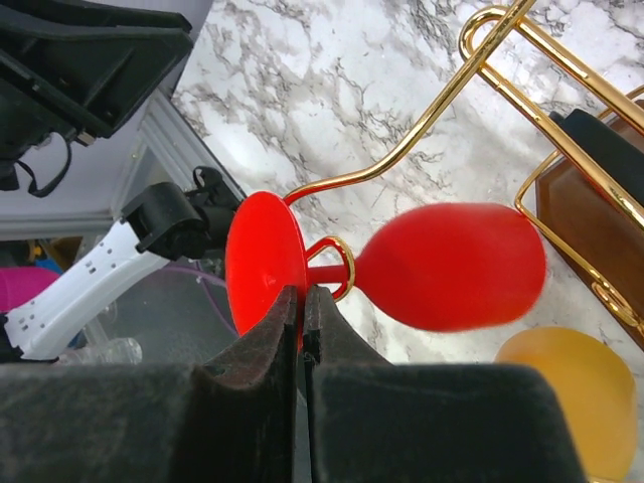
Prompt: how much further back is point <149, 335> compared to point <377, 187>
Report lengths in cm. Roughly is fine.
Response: About 30 cm.

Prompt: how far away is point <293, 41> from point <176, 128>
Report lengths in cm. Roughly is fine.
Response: About 26 cm.

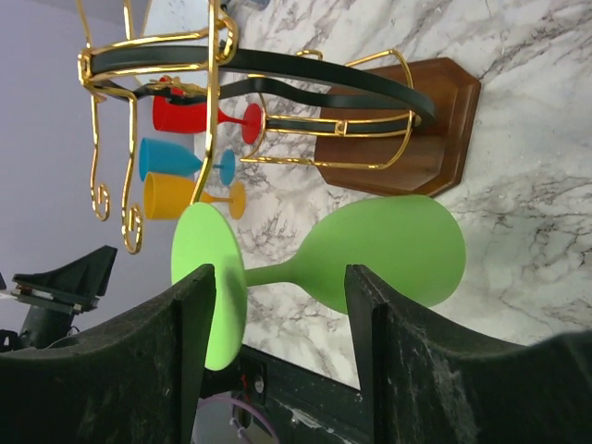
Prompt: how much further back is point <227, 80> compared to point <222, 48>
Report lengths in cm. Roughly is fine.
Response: About 59 cm.

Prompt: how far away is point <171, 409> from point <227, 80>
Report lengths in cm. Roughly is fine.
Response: About 77 cm.

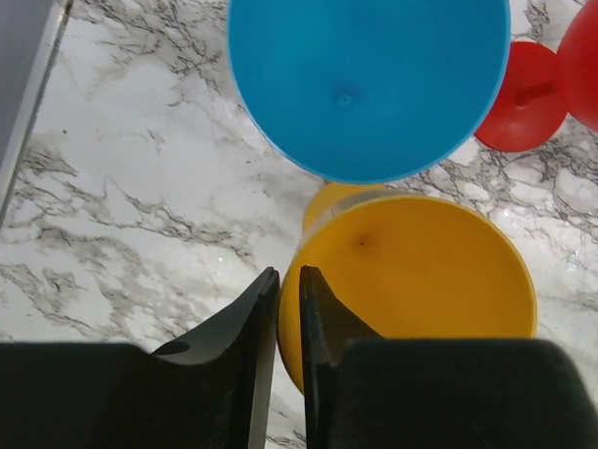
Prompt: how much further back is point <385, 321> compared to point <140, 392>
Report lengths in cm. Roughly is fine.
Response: About 11 cm.

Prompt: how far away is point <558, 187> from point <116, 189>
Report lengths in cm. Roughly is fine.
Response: About 32 cm.

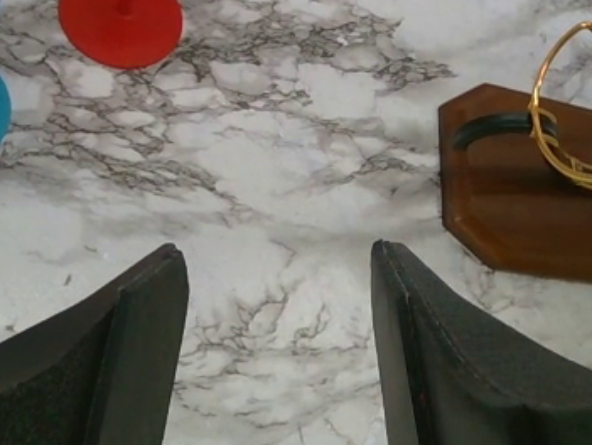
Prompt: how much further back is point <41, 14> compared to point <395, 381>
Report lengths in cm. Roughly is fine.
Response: About 27 cm.

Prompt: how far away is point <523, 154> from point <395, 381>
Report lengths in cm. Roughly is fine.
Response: About 38 cm.

